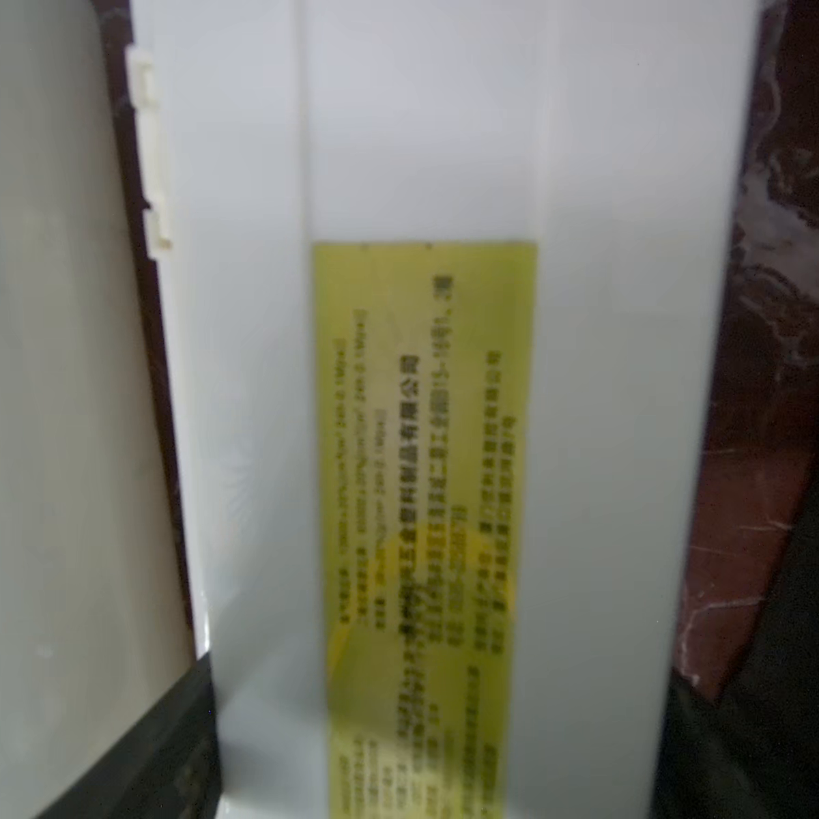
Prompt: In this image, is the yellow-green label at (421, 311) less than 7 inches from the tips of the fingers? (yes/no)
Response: yes

